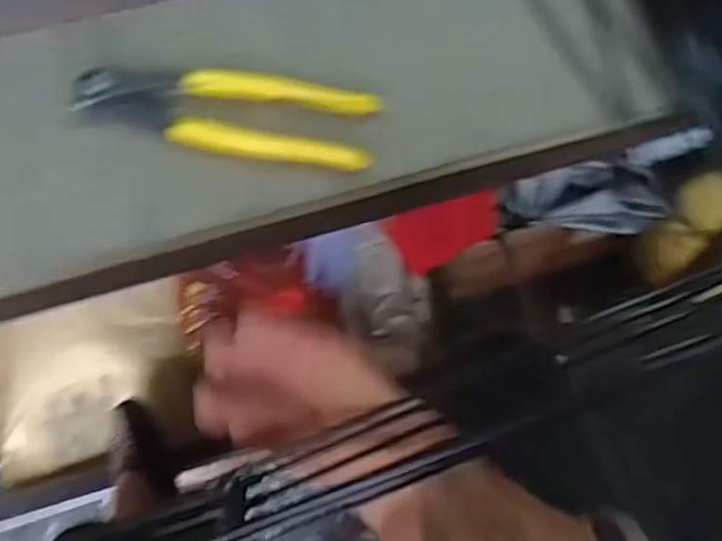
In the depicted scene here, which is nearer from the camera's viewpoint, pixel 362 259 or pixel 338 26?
pixel 338 26

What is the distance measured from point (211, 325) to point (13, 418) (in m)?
0.314

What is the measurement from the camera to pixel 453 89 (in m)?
0.406

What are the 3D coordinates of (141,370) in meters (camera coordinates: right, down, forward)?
(-0.335, 0.154, 1.043)

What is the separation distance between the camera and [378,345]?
3.691 ft

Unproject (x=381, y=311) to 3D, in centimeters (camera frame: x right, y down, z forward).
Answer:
(3.3, 6.7, 110.9)

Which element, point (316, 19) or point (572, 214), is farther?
point (572, 214)

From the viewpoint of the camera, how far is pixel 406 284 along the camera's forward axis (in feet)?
3.880

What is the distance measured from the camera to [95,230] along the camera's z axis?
1.200 feet

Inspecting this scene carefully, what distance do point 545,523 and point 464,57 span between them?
269 mm

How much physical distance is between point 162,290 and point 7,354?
0.991ft

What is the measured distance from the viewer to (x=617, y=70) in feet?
1.339

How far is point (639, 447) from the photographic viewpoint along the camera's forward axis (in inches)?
43.13

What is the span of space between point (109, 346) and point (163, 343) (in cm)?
7.8

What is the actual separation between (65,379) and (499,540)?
902mm

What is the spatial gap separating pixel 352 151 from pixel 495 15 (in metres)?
0.136

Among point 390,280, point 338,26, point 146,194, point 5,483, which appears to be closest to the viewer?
point 146,194

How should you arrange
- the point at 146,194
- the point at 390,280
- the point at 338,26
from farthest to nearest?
the point at 390,280
the point at 338,26
the point at 146,194

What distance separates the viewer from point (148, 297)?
102.7cm

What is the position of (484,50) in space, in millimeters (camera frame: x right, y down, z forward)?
(75, -134, 415)

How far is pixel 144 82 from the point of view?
0.385 m

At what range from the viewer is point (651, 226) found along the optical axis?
0.993 m
